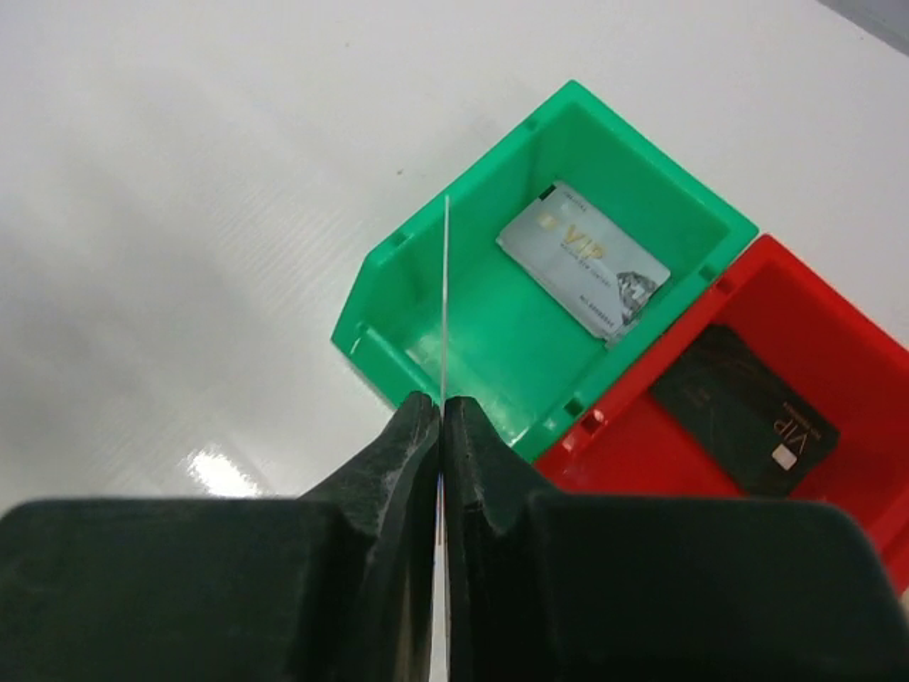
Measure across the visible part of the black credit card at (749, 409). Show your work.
Actual size ≈ 6.0 cm
Edges: (707, 452), (781, 377)
Size in pixels = √((781 - 707)² + (452 - 377)²) = 105 px
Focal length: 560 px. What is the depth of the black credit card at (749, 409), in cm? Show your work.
Distance from the camera = focal length · actual size / size in pixels = 560 · 6.0 / 105 = 32.0 cm
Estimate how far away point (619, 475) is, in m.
0.303
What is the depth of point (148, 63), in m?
0.395
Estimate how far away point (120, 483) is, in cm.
31.7
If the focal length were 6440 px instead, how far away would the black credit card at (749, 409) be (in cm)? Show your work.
Distance from the camera = focal length · actual size / size in pixels = 6440 · 6.0 / 105 = 368.0 cm
